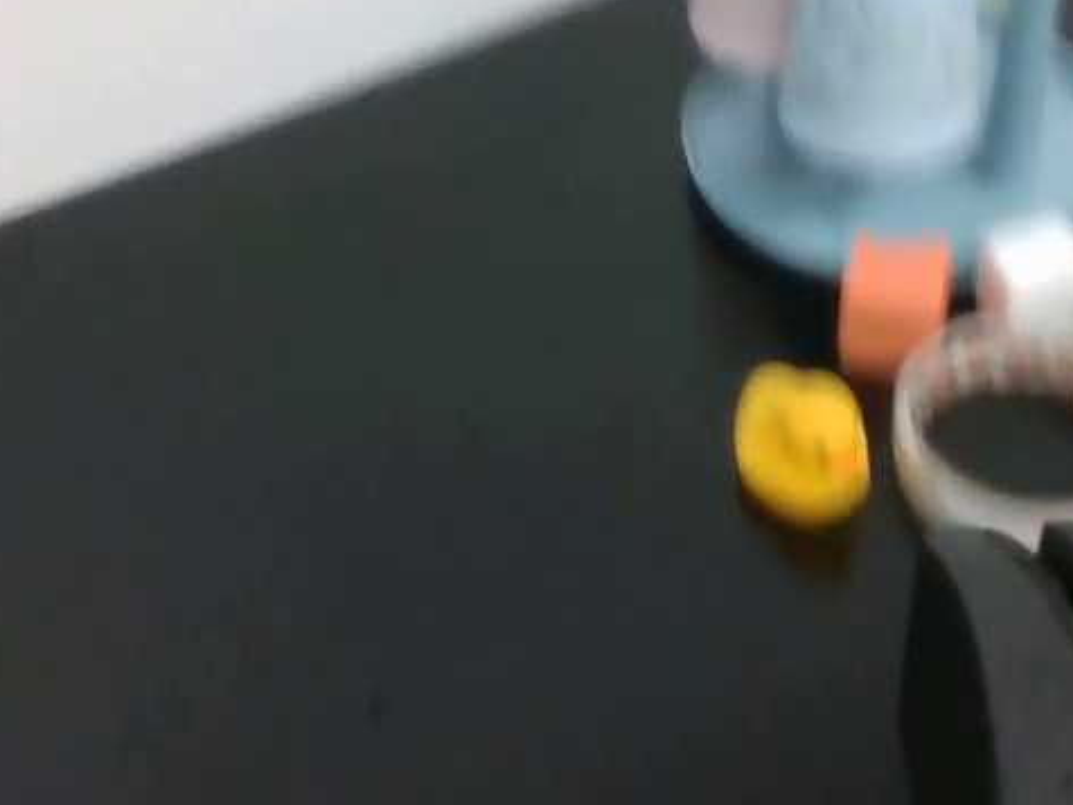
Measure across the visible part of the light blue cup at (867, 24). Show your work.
Real size ≈ 6.8 cm
Endpoints: (792, 24), (977, 24)
Apparent size = 977 - 792 = 185 px
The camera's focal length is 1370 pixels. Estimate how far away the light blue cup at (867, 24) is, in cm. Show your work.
Depth = focal length * real size / apparent size = 1370 * 6.8 / 185 = 50.4 cm
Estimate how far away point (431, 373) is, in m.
0.555
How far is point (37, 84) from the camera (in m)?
0.618
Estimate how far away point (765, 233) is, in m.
0.592
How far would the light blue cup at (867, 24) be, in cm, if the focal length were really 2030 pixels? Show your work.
Depth = focal length * real size / apparent size = 2030 * 6.8 / 185 = 74.6 cm
